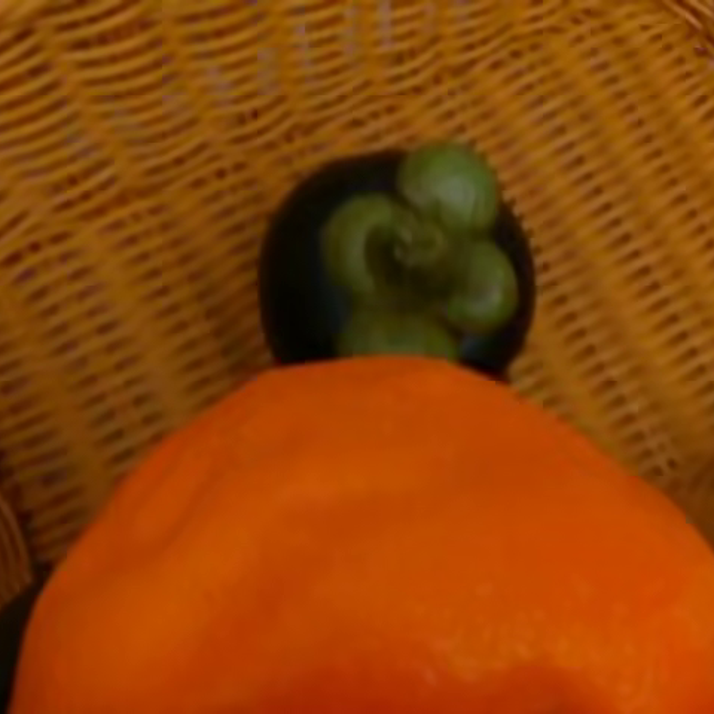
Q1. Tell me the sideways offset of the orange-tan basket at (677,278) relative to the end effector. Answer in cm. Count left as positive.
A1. -8.4

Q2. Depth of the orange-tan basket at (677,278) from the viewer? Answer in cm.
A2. 24.7

